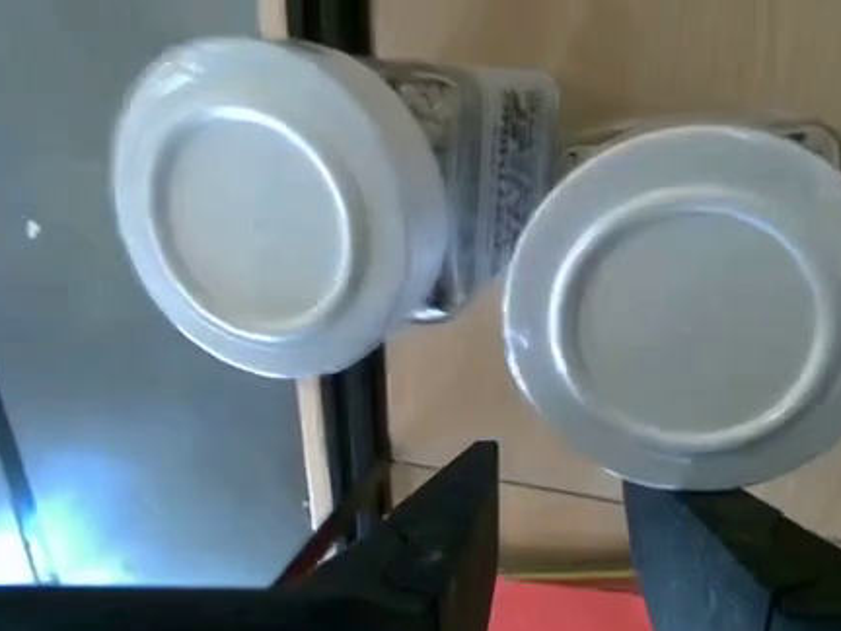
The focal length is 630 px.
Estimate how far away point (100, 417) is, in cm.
110.8
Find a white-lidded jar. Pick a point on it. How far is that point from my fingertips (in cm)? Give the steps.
Where the fingertips would meet: at (567, 465), depth ≈ 11.0 cm
White-lidded jar: at (298, 187), depth ≈ 7.5 cm
Ahead = object depth − fingertip depth = 7.5 − 11.0 = -3.5 cm
Right of the fingertips ≈ -3.5 cm
Down from the fingertips ≈ -3.9 cm
Total distance = √(ahead² + right² + down²) = √((-3.5)² + (-3.5)² + (-3.9)²) = 6.3 cm
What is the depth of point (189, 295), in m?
0.084
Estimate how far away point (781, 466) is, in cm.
7.4
